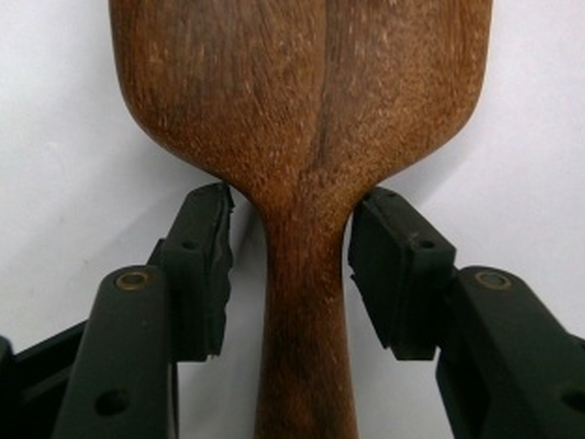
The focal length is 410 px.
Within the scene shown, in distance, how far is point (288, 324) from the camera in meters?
0.084

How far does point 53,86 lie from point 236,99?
2.84 inches

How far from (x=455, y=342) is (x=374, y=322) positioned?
0.74 inches

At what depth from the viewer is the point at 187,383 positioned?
0.382 feet

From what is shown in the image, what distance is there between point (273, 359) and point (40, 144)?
90 millimetres

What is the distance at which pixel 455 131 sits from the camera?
0.085 meters

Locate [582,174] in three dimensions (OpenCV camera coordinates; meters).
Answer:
(0.089, -0.014, 0.130)

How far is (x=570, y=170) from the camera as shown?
0.130 m

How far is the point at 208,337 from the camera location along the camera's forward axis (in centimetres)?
7.6

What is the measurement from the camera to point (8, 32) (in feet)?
0.365

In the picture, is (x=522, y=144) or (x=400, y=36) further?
(x=522, y=144)

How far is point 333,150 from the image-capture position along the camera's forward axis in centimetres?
7.7

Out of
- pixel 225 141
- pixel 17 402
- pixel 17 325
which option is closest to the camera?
pixel 17 402

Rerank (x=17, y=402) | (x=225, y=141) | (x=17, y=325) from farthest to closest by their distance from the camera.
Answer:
(x=17, y=325), (x=225, y=141), (x=17, y=402)

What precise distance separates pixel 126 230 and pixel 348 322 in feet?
0.229

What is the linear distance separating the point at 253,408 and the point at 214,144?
8.2 cm

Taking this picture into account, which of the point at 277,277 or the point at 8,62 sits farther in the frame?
the point at 8,62

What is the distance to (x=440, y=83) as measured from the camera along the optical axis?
0.079 m

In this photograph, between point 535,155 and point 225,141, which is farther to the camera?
point 535,155

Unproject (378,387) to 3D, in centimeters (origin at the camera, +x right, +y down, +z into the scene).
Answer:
(2.5, 5.0, 12.3)

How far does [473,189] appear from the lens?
12.6 cm

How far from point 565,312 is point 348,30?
0.111 meters

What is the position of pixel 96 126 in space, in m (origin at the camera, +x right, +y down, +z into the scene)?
(-0.057, -0.027, 0.114)
